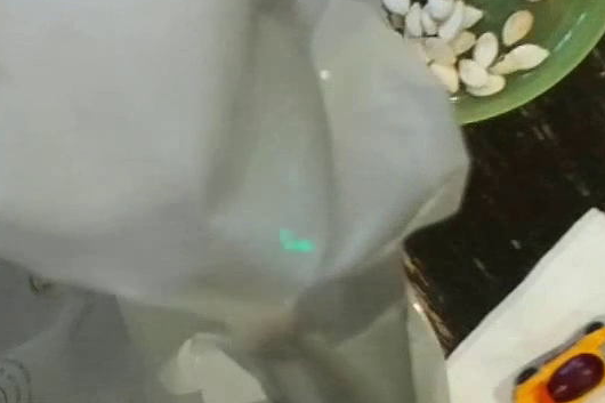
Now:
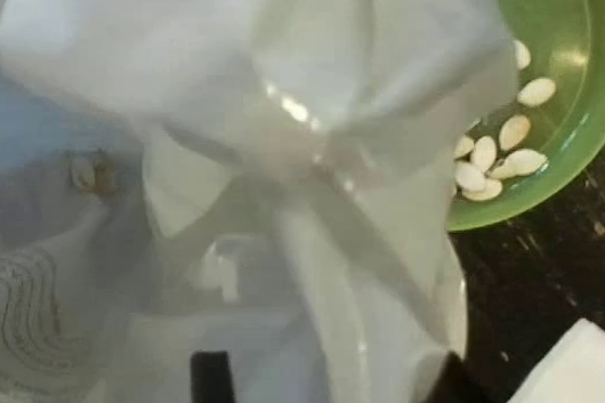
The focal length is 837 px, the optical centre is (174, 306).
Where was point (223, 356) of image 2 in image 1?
moved
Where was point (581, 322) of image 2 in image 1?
[592, 212]
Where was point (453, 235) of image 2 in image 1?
[469, 126]
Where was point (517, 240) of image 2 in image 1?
[532, 130]
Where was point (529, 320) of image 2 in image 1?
[540, 209]
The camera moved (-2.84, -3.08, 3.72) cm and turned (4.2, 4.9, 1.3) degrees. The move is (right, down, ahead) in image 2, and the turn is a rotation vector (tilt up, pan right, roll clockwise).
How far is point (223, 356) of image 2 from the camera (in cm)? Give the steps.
Same point in image 1: it moved, so can't triangulate
Depth ≈ 16.1 cm
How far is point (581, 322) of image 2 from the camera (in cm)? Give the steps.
Same point in image 1: (592, 212)
Lens distortion: small
Without the rotation = (592, 212) rotated by (-4.2, -4.9, -1.3) degrees = (502, 268)
Disparity in x = 502 - 581 = -79 px
Pixels from centre = 502 - 174 = 328 px
Depth = (focal length × move right - pixels from centre × move ahead) / disparity = (837 × (-2.84) - 328 × 3.72) / (-79) = (-2377.08 - 1220.16) / (-79) = -3597.24 / (-79) = 45.5 cm
